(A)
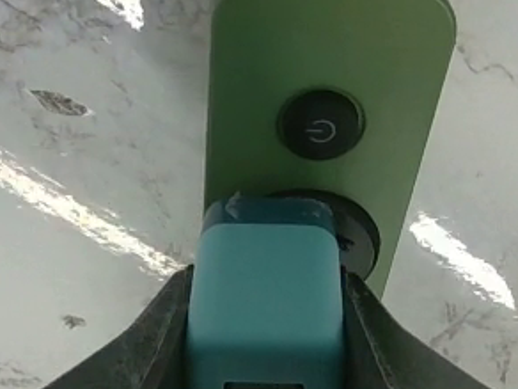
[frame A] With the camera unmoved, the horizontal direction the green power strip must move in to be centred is left.
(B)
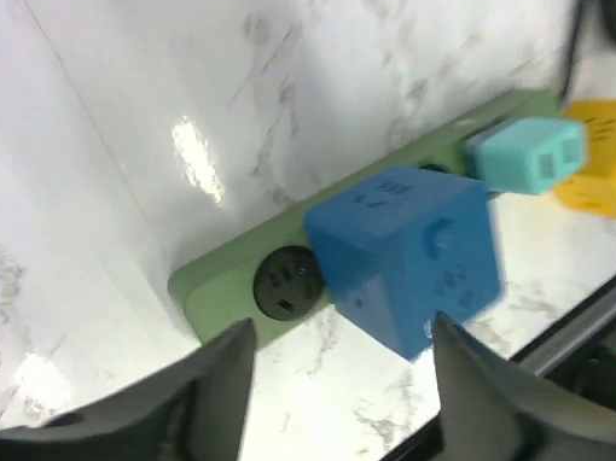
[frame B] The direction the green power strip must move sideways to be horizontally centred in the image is right.
